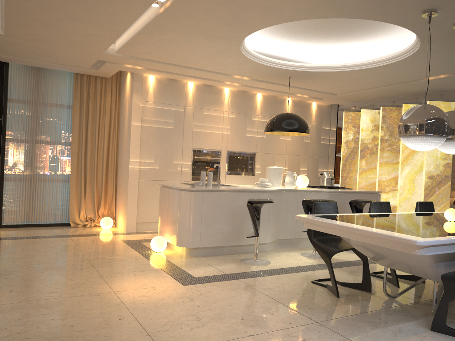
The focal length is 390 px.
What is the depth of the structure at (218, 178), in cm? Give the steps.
Endpoints: (218, 164), (218, 185)
Physical size ≈ 30.6 cm
Size in pixels = 185 − 164 = 21 px
Distance = focal length × physical size / size in pixels = 390 × 30.6 / 21 = 568.3 cm
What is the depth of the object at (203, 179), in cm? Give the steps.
Endpoints: (203, 170), (202, 186)
Physical size ≈ 21.2 cm
Size in pixels = √((203 − 202)² + (186 − 170)²) = 16 px
Distance = focal length × physical size / size in pixels = 390 × 21.2 / 16 = 516.8 cm
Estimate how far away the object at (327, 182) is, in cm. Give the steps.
Endpoints: (319, 181), (334, 182)
Physical size ≈ 25.2 cm
Size in pixels = √((334 − 319)² + (182 − 181)²) = 15 px
Distance = focal length × physical size / size in pixels = 390 × 25.2 / 15 = 655.2 cm
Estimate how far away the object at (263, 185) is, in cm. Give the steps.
Endpoints: (255, 185), (271, 185)
Physical size ≈ 24.0 cm
Size in pixels = 271 − 255 = 16 px
Distance = focal length × physical size / size in pixels = 390 × 24.0 / 16 = 585.0 cm
